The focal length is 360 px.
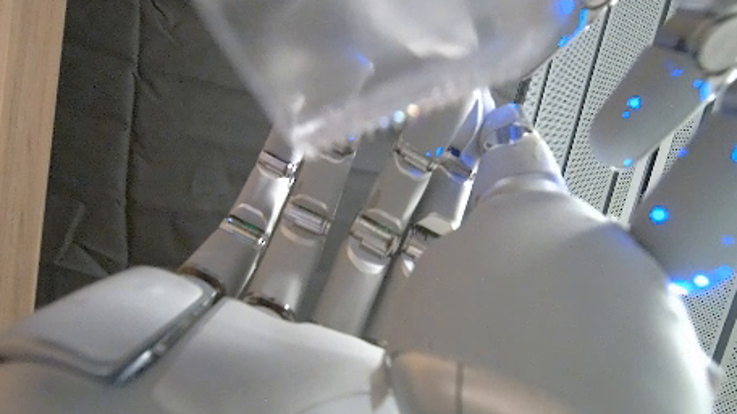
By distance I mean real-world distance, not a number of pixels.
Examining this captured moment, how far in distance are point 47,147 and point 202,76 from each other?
228 mm

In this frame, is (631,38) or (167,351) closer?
(167,351)

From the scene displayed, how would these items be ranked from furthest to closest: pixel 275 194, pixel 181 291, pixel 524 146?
1. pixel 275 194
2. pixel 524 146
3. pixel 181 291

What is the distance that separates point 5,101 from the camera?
32.6cm

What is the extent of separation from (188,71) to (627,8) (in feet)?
5.07

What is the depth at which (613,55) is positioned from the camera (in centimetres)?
142.1

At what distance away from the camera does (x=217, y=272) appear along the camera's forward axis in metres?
0.10

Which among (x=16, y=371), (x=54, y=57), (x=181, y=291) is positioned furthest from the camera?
(x=54, y=57)

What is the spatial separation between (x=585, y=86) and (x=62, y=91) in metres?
1.61

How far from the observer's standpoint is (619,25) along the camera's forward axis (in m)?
1.42

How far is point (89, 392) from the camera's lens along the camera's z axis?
0.154 feet

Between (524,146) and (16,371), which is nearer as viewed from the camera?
(16,371)

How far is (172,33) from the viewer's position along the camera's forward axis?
0.55m

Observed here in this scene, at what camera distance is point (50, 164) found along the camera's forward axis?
19.66 inches

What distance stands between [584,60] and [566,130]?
246 millimetres

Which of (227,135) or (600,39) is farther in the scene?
(600,39)

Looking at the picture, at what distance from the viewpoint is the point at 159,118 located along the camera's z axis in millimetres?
555

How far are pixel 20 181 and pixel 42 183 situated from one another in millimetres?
81

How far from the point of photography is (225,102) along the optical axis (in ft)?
1.95

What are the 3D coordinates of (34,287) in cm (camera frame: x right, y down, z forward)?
(-45.5, 10.1, 46.1)

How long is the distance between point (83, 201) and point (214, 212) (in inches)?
7.24

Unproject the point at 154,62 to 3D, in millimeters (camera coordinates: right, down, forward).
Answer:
(-321, -197, 543)

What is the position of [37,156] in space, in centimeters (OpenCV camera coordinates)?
(-39.7, -5.5, 41.9)
